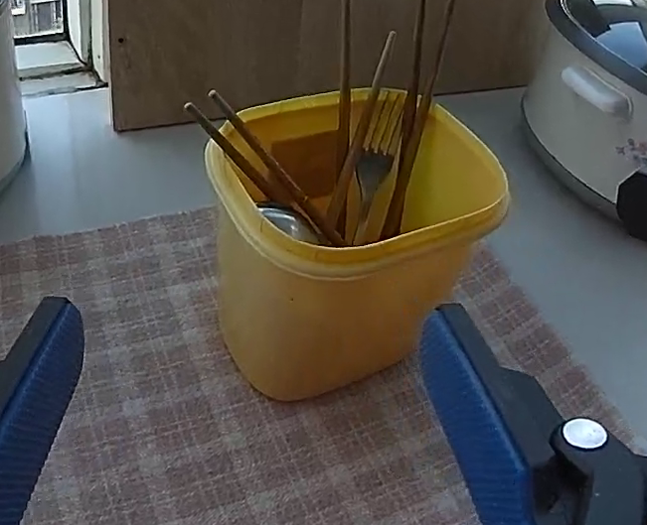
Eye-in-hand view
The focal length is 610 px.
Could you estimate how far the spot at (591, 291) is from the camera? Approx. 47.1 cm
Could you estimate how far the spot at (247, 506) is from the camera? Approx. 30.8 cm
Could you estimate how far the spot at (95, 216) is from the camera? Approx. 43.2 cm
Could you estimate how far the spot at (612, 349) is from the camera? Approx. 42.9 cm
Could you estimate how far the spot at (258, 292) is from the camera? Approx. 29.0 cm
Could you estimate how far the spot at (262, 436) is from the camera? Approx. 33.9 cm
